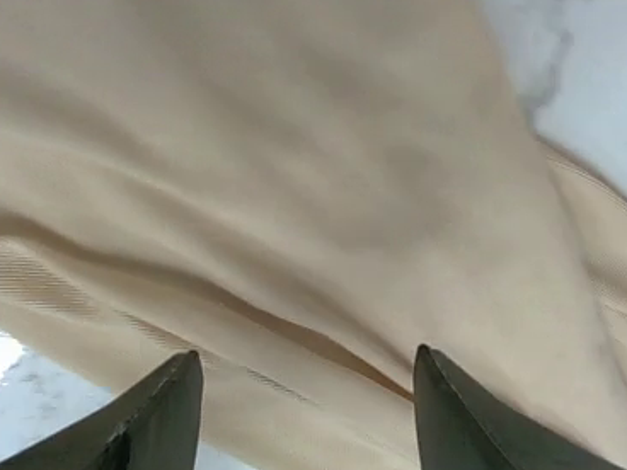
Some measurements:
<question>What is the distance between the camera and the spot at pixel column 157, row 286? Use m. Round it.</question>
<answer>0.21 m.</answer>
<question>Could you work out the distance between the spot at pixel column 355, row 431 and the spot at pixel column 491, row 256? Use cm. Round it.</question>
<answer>10 cm.</answer>
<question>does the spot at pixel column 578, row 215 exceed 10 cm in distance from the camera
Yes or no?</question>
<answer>Yes.</answer>
